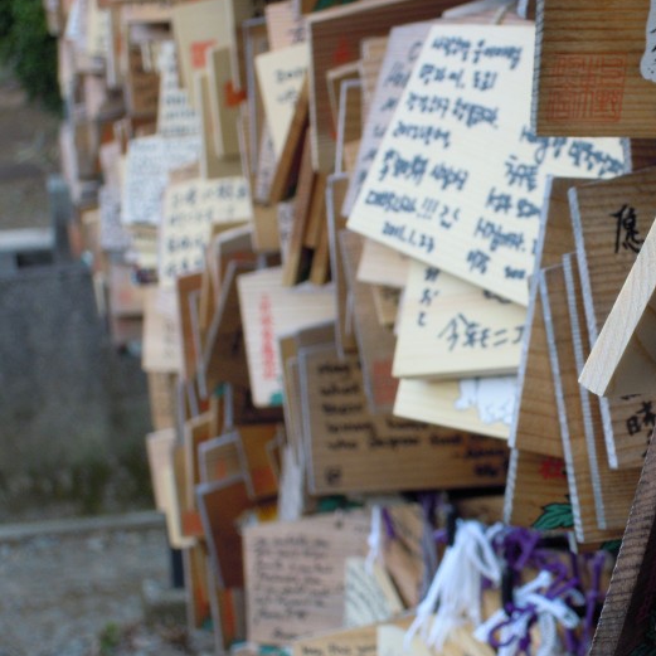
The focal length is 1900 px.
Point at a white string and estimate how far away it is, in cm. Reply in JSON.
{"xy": [456, 586], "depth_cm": 77.5}
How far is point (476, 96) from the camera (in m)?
0.689
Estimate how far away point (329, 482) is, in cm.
87.4
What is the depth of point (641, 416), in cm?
51.8
